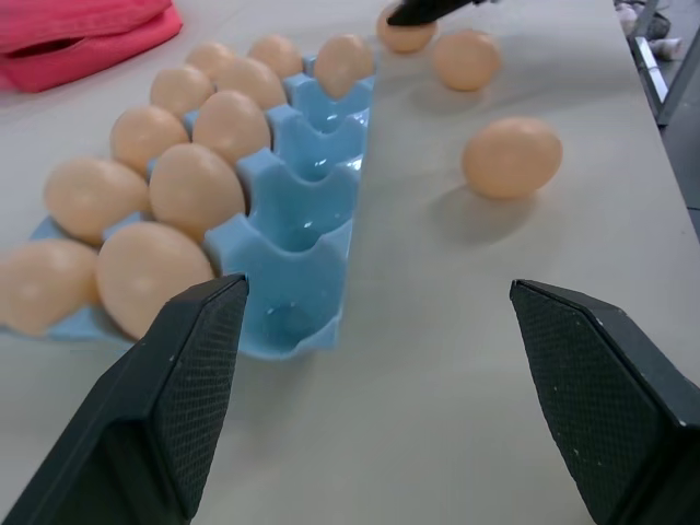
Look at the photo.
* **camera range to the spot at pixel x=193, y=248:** 158 mm
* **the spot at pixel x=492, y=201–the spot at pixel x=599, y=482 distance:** 166 mm
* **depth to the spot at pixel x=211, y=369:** 77 mm
